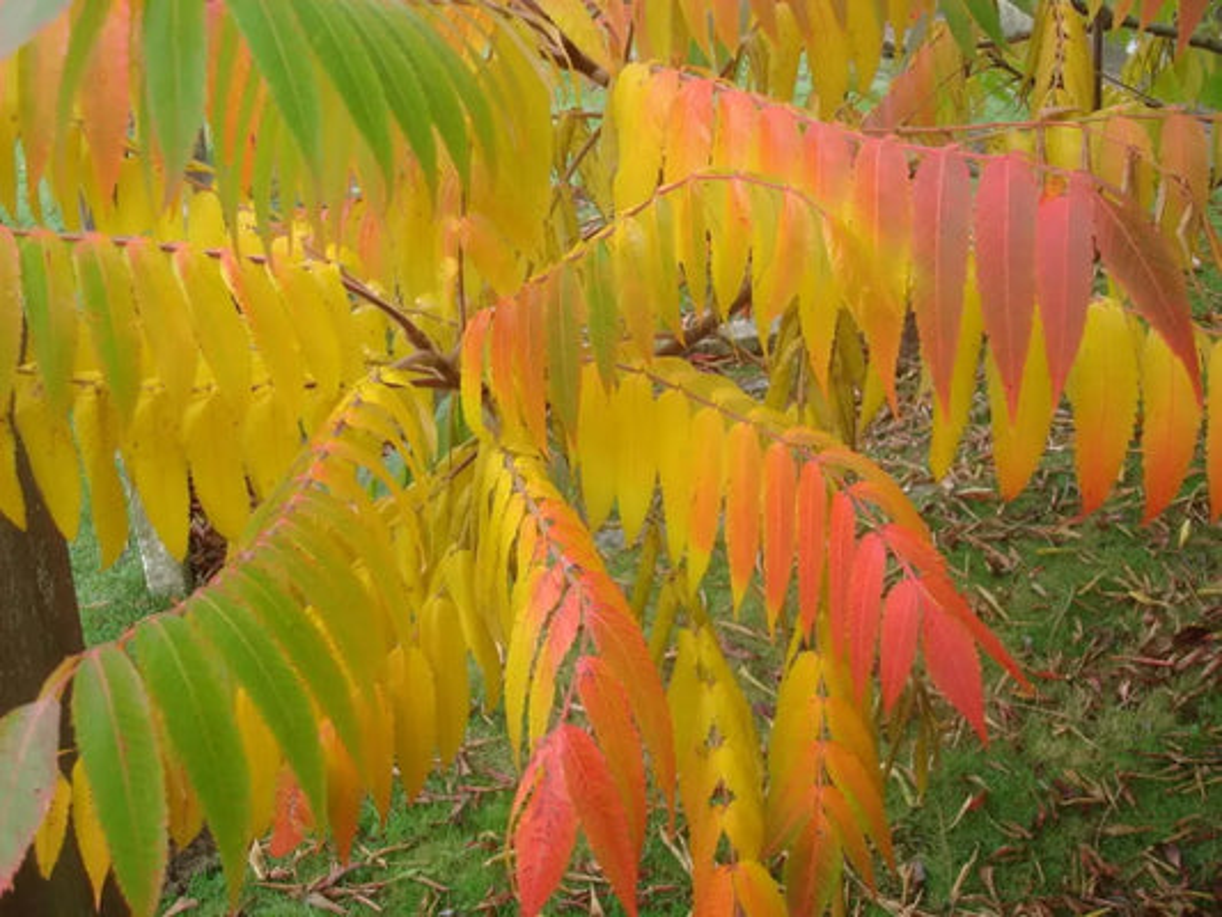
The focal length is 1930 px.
From where this photo was taken, how far away is the orange leaflet at (883, 248) in centimetres? ~76.4 centimeters.
From where this photo was taken, how far away is point (134, 698) in centimetres? ~64.6 centimeters.
From where this photo was taken, how far away is the yellow leaflet at (1103, 400) in centimetres? ~76.7 centimeters.
